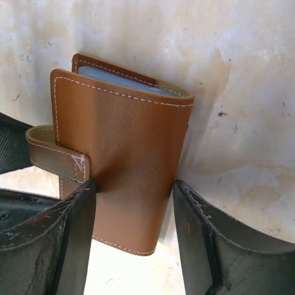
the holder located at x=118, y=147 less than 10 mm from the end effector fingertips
No
